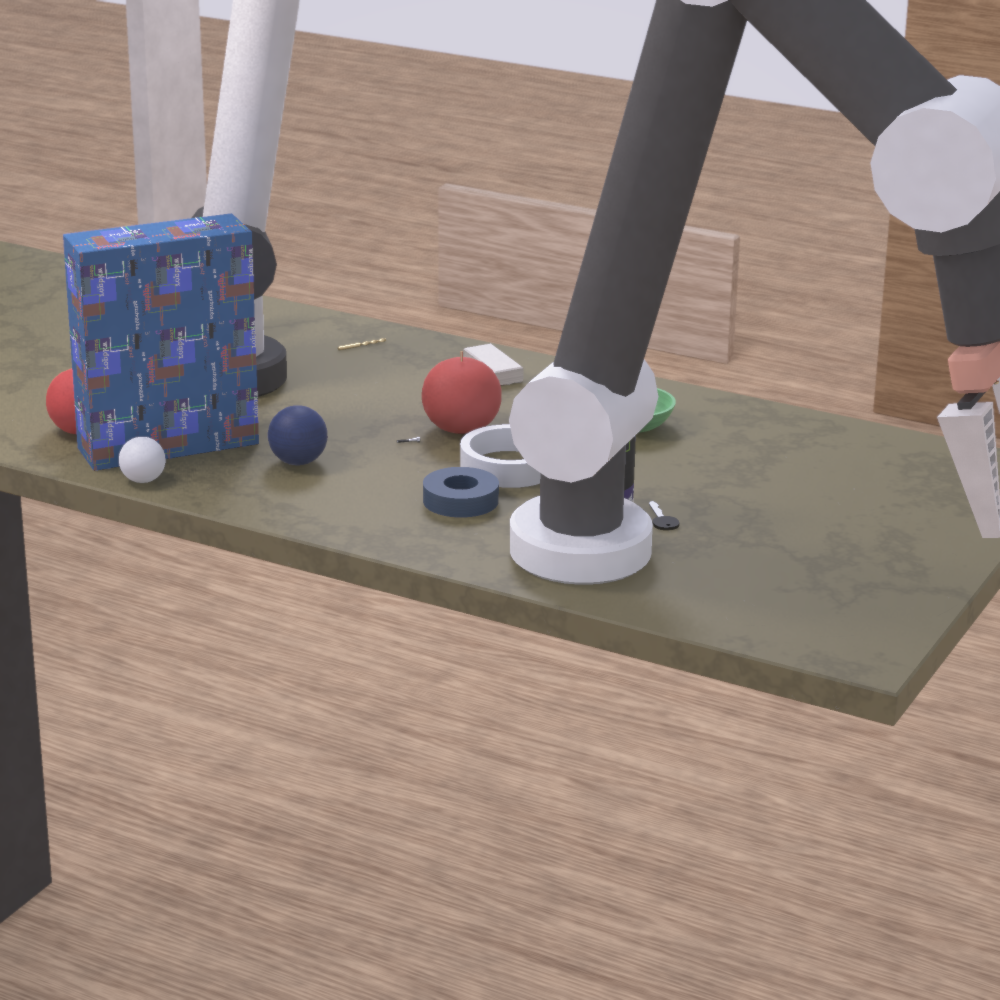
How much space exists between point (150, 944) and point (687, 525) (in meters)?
1.28

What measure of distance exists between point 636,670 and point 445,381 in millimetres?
1575

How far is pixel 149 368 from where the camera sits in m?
2.23

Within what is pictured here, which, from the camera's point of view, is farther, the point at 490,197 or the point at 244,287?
the point at 490,197

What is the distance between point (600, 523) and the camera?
2.05m

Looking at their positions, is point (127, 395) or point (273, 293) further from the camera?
point (273, 293)

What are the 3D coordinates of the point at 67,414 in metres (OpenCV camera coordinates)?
(-0.415, -0.082, 2.291)

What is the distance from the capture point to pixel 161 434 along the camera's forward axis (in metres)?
2.26

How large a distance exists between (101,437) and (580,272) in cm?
53.1

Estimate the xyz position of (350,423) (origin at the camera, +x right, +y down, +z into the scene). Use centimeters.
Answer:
(-14.8, -7.6, 235.9)

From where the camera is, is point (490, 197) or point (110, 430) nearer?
point (110, 430)

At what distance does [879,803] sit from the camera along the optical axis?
136.01 inches

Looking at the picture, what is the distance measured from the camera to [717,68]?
72.95 inches

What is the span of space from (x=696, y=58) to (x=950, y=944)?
1.66 m

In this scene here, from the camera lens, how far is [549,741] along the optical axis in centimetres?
360.1

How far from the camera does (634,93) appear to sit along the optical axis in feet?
6.18

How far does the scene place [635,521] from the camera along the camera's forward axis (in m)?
2.08
